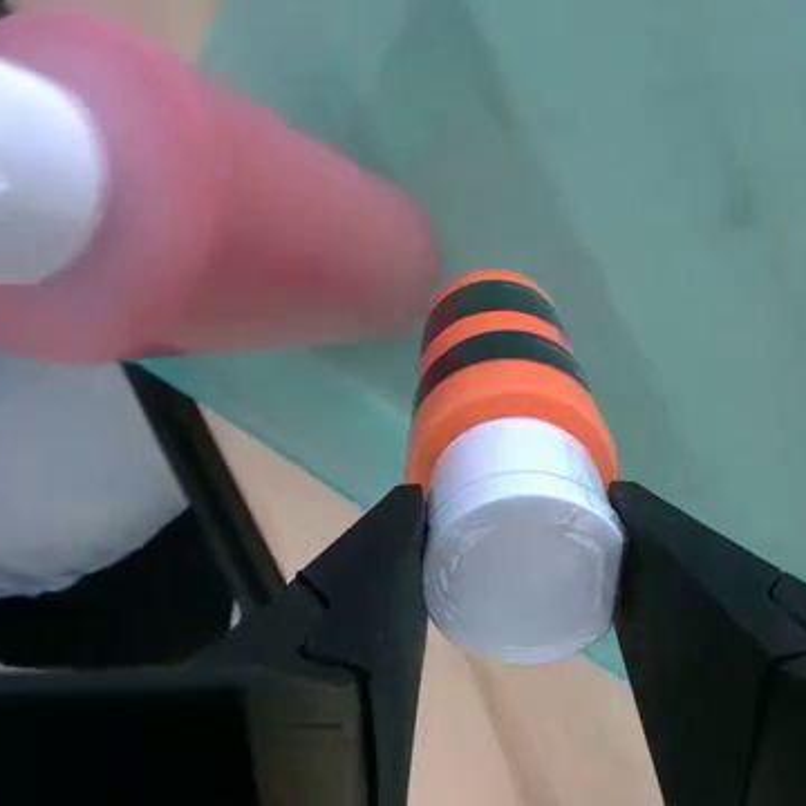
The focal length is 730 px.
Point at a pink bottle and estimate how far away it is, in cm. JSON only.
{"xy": [34, 169], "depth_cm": 8.5}
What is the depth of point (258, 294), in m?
0.126
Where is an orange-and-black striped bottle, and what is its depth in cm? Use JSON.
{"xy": [513, 462], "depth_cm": 9.4}
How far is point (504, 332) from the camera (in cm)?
12.9
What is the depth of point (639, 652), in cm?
9.2
